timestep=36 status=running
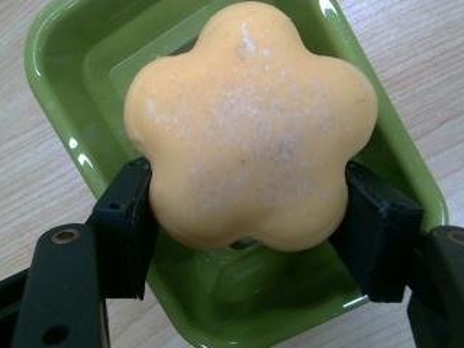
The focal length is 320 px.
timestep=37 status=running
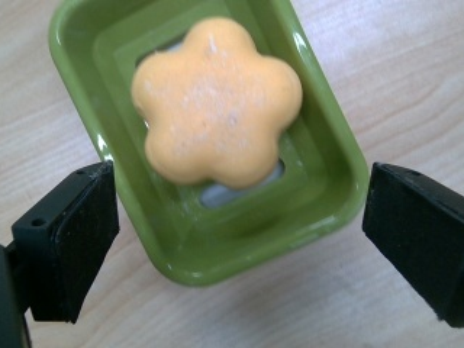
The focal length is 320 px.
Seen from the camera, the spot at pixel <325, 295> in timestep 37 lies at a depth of 16.0 cm.
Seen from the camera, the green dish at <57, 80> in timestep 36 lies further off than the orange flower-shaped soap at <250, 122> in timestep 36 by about 2.3 cm.
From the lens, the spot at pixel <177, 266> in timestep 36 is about 10.6 cm away.
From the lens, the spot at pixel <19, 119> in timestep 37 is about 15.7 cm away.
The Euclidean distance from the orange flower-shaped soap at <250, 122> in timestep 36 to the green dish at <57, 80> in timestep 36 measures 6.7 cm.
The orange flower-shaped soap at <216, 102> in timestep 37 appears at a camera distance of 11.4 cm.
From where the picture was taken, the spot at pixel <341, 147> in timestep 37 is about 12.7 cm away.
